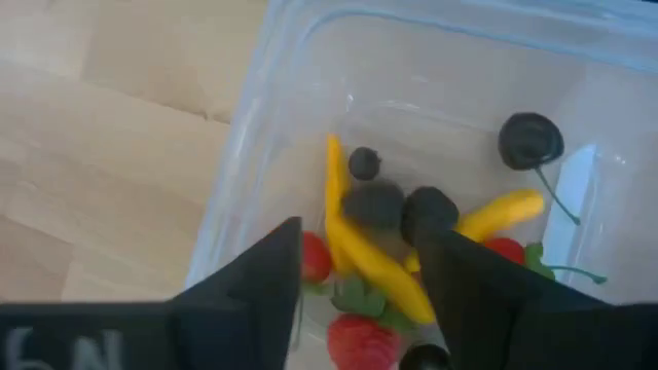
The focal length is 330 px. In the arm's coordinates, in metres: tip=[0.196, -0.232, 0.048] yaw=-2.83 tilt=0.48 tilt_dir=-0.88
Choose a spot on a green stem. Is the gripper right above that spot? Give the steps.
Green stem: at (538, 170)
Spot straight below the gripper: (368, 231)
Offset right in the image ≈ 0.076 m
Offset up in the image ≈ 0.027 m
Image right, in the arm's axes = (cos(yaw), sin(yaw)) = (cos(-2.83), sin(-2.83)) = (-0.952, -0.307)
Image up, in the arm's axes = (-sin(yaw), cos(yaw)) = (0.307, -0.952)
Move = offset right * image right + offset up * image up = 0.076 * (-0.952, -0.307) + 0.027 * (0.307, -0.952) = (-0.064, -0.049) m
Goal = tip + move = (0.196, -0.232) + (-0.064, -0.049) = (0.132, -0.281) m
Distance to move = sqrt((-0.064)^2 + (-0.049)^2) = 0.081 m
Lined up (within 0.02 m)? 0.081 >= 0.02, so no
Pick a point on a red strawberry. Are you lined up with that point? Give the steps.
Red strawberry: at (362, 343)
Spot straight below the gripper: (368, 231)
Offset right in the image ≈ -0.004 m
Offset up in the image ≈ -0.047 m
Image right, in the arm's axes = (cos(yaw), sin(yaw)) = (cos(-2.83), sin(-2.83)) = (-0.952, -0.307)
Image up, in the arm's axes = (-sin(yaw), cos(yaw)) = (0.307, -0.952)
Move = offset right * image right + offset up * image up = -0.004 * (-0.952, -0.307) + (-0.047) * (0.307, -0.952) = (-0.011, 0.046) m
Goal = tip + move = (0.196, -0.232) + (-0.011, 0.046) = (0.185, -0.186) m
Distance to move = sqrt((-0.011)^2 + 0.046^2) = 0.047 m
Lined up (within 0.02 m)? 0.047 >= 0.02, so no
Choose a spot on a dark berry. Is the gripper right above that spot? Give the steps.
Dark berry: at (364, 158)
Spot straight below the gripper: (368, 231)
Offset right in the image ≈ -0.003 m
Offset up in the image ≈ 0.033 m
Image right, in the arm's axes = (cos(yaw), sin(yaw)) = (cos(-2.83), sin(-2.83)) = (-0.952, -0.307)
Image up, in the arm's axes = (-sin(yaw), cos(yaw)) = (0.307, -0.952)
Move = offset right * image right + offset up * image up = -0.003 * (-0.952, -0.307) + 0.033 * (0.307, -0.952) = (0.013, -0.030) m
Goal = tip + move = (0.196, -0.232) + (0.013, -0.030) = (0.209, -0.262) m
Distance to move = sqrt(0.013^2 + (-0.030)^2) = 0.033 m
Lined up (within 0.02 m)? 0.033 >= 0.02, so no
